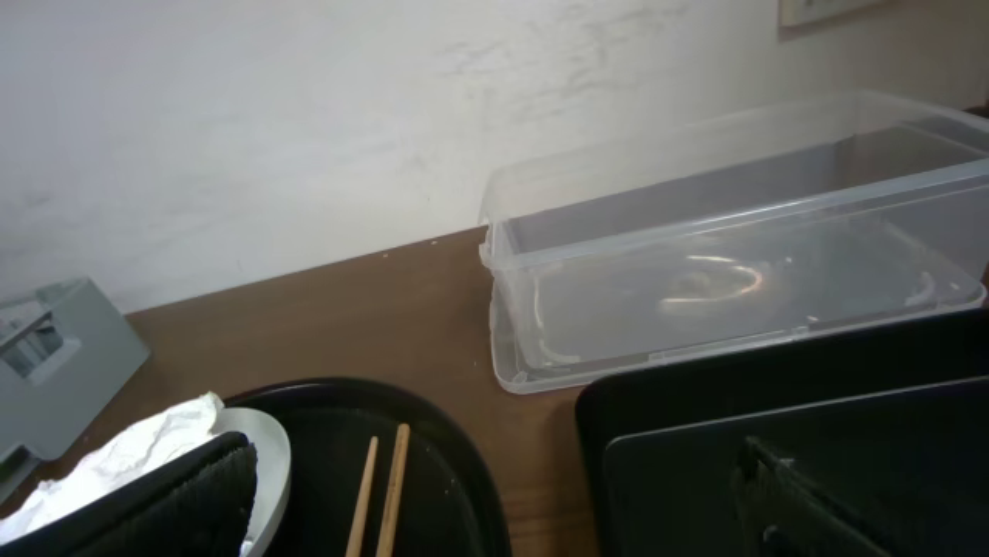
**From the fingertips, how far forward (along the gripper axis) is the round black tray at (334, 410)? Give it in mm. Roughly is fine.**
about 231 mm

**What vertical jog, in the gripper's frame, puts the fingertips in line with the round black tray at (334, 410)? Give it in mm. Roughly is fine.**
180 mm down

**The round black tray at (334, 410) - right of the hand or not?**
no

